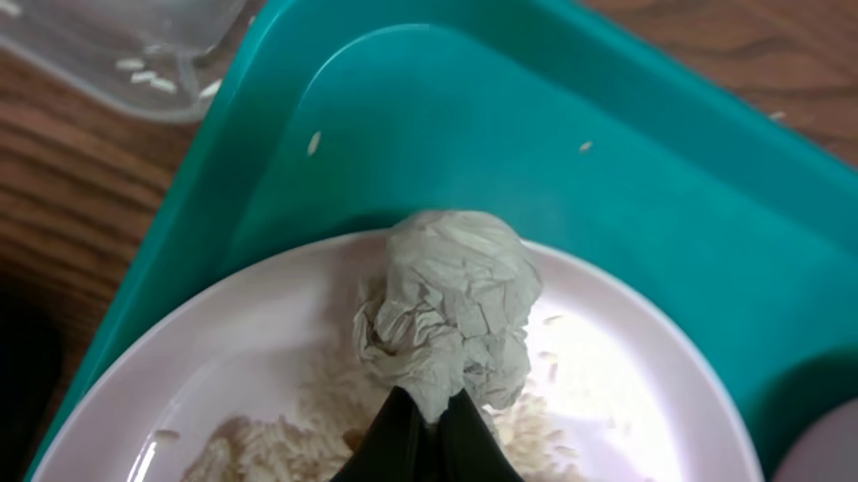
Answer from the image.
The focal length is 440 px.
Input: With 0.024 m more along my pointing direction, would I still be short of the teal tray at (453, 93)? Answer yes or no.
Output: Yes
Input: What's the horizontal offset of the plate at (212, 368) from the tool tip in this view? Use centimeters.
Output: 5.6 cm left, more or less.
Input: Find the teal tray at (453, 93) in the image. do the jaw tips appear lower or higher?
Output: The jaw tips are lower in the image.
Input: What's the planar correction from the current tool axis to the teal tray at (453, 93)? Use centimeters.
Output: The gripper should go 0.7 cm right and 5.6 cm up.
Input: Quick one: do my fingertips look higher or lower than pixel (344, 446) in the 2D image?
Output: In the 2D image, the fingertips appear higher than pixel (344, 446).
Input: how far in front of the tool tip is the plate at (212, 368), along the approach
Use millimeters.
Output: It's 15 mm.
